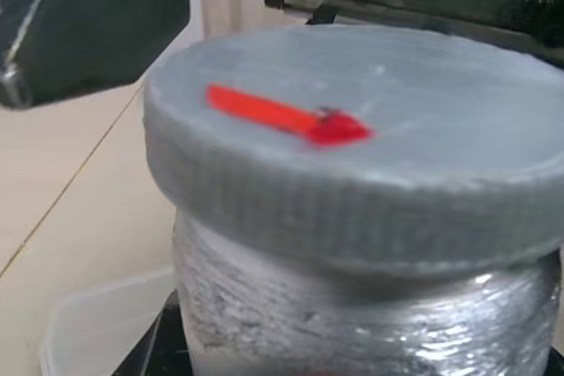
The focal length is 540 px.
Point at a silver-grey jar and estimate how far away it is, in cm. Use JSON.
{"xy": [428, 313], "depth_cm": 5.1}
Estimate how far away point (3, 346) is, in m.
0.267
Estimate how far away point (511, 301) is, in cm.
5.3
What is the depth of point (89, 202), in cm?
38.0
